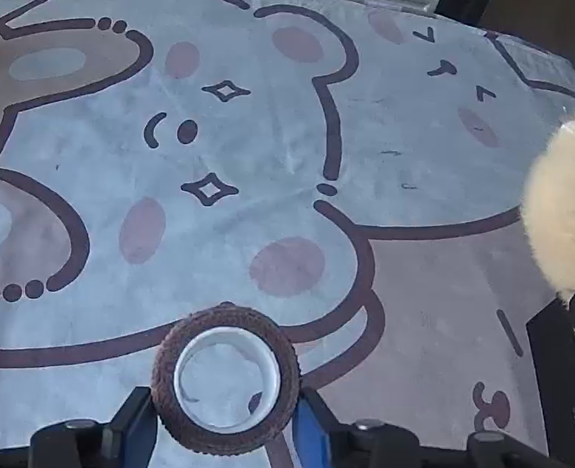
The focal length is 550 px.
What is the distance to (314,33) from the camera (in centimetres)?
47.2

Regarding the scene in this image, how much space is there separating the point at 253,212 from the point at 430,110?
194 millimetres

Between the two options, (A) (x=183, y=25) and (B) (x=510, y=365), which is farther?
(A) (x=183, y=25)

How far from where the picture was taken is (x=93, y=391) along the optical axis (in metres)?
0.271

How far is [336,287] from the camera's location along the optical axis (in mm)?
336

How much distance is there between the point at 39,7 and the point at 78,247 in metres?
0.257

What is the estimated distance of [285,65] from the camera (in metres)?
0.441

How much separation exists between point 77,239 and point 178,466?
0.488ft

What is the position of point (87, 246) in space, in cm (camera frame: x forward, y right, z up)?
(31.7, -12.0, -0.6)

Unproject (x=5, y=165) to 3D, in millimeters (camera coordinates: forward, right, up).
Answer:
(337, -188, 49)

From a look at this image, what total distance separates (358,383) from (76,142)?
243 millimetres

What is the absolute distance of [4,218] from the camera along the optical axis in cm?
31.6

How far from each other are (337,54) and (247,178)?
16.9 cm

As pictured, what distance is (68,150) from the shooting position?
0.352 m

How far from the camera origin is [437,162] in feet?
1.364

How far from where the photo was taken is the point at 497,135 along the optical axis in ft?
1.488

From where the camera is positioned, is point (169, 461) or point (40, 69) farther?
point (40, 69)

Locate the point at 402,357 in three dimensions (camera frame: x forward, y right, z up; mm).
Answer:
(320, 69, -72)

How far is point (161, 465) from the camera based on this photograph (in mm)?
258

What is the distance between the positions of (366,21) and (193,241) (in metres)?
0.298
